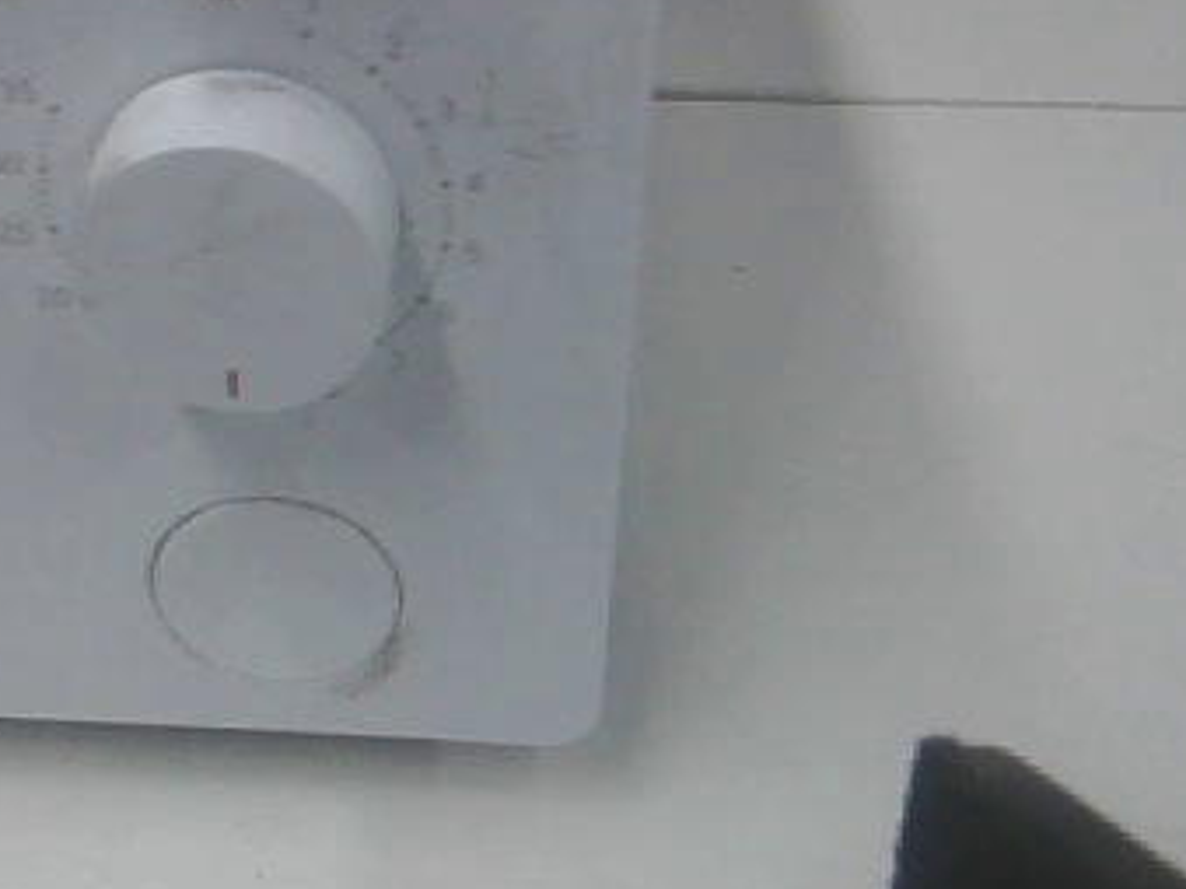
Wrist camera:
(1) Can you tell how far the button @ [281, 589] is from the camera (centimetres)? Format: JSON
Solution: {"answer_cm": 24.5}
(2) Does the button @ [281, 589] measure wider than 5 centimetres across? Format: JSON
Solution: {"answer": false}
